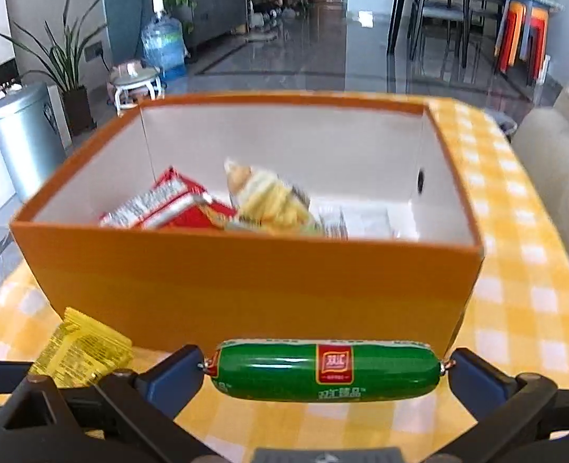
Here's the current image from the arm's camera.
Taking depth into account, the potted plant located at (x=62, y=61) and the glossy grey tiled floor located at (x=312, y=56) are 1.68 m apart.
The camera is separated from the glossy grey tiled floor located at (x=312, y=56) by 2.59 m.
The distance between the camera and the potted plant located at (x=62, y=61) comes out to 1.53 m.
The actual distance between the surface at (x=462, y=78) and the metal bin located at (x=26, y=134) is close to 2.41 m.
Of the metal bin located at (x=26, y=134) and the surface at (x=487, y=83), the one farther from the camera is the surface at (x=487, y=83).
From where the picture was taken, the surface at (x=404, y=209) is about 0.39 m away.
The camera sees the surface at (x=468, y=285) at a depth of 0.19 m.
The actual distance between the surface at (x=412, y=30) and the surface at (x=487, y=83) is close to 0.82 m.
